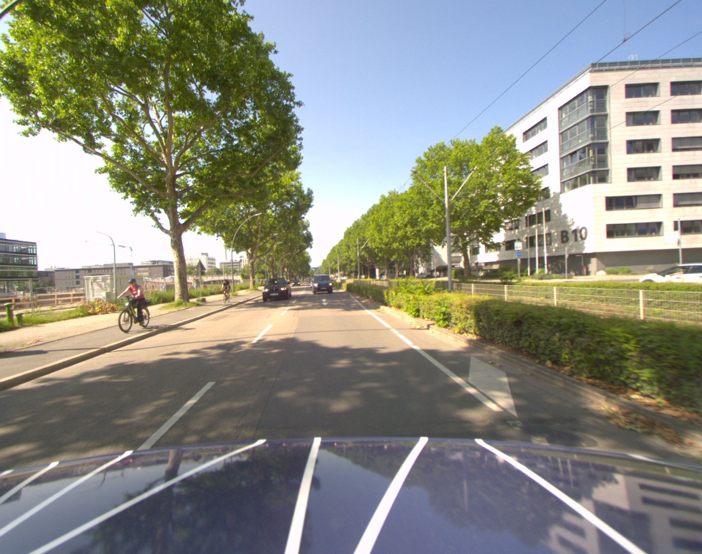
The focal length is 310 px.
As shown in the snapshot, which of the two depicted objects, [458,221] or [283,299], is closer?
[283,299]

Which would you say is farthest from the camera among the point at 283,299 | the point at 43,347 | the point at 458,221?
the point at 458,221

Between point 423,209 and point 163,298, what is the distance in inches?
1264

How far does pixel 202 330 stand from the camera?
1084 centimetres

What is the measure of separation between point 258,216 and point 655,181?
4738 centimetres

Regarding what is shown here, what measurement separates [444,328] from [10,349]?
11495 mm

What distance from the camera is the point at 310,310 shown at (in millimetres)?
15701

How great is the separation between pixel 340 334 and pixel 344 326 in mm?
1596

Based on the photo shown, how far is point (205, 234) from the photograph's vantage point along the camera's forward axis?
4351 cm

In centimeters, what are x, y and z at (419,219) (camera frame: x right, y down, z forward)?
(868, -758, 4318)

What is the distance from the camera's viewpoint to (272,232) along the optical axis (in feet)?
149

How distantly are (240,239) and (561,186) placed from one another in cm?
4303

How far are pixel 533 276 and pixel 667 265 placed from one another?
17.0m

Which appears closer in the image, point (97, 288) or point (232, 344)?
point (232, 344)

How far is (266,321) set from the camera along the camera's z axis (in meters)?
12.5

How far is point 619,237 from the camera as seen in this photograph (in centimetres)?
4115

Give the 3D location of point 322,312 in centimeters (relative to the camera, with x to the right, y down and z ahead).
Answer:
(-148, 169, 1493)

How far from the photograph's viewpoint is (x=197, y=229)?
4150cm

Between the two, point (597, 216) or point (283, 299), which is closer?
point (283, 299)

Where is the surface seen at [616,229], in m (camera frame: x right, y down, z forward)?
(31.24, -5.60, 41.46)

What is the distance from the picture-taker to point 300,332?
940 cm

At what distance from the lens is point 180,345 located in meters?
8.23

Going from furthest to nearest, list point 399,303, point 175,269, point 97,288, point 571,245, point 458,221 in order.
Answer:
1. point 571,245
2. point 458,221
3. point 97,288
4. point 175,269
5. point 399,303
